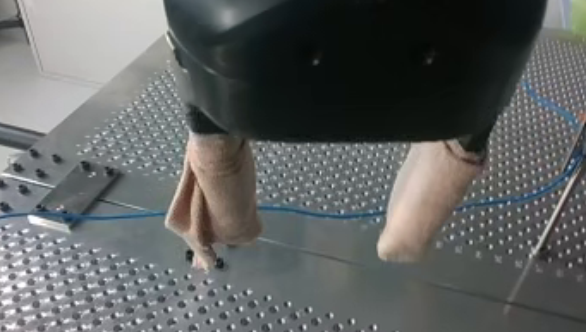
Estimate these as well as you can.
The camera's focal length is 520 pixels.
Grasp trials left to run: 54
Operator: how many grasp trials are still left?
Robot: There are 54 grasp trials left.
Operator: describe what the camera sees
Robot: A dark gripper with two cloth-wrapped fingers hangs over a metal surface full of holes, with a blue cable running across it.
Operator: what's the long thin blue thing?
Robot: It's a blue cable or tube.
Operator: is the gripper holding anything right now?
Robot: No, nothing between the fingers
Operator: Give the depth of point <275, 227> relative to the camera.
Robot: About 55.1 centimeters
